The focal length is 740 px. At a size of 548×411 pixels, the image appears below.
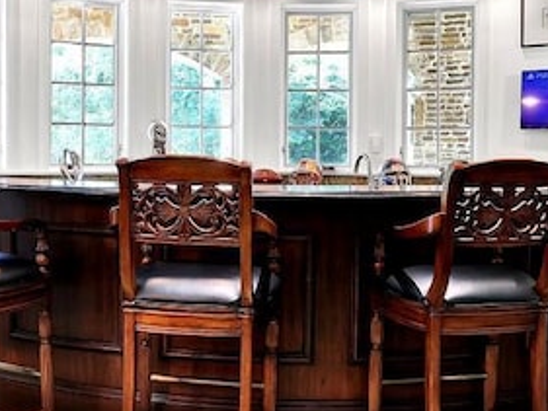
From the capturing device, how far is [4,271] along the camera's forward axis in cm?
260

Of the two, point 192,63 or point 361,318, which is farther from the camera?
point 192,63

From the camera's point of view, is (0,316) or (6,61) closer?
(0,316)

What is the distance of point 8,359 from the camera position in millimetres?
3172

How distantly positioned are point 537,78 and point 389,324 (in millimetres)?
3122

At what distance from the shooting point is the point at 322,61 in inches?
233

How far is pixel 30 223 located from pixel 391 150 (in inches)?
143

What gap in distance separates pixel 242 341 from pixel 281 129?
12.3 ft

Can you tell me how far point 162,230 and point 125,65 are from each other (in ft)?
11.5

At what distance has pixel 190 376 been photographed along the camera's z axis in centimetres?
287

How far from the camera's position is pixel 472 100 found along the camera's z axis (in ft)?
18.5

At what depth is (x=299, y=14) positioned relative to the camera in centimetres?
589

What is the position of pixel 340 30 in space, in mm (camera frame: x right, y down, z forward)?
(529, -1419, 5909)

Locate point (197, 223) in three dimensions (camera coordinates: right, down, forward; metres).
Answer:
(-0.23, 0.05, 2.25)

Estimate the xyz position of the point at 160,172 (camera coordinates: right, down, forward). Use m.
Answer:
(-0.34, -0.10, 2.19)

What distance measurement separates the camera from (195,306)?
230cm

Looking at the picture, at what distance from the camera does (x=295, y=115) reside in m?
5.94

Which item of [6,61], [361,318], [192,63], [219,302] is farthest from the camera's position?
[192,63]

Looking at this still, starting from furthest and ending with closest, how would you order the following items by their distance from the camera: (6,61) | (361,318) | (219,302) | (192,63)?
(192,63) → (6,61) → (361,318) → (219,302)

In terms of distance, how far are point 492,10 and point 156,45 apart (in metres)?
2.52

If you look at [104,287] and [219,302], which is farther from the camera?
[104,287]

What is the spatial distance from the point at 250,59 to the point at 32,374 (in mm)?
3380

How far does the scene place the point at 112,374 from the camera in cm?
295
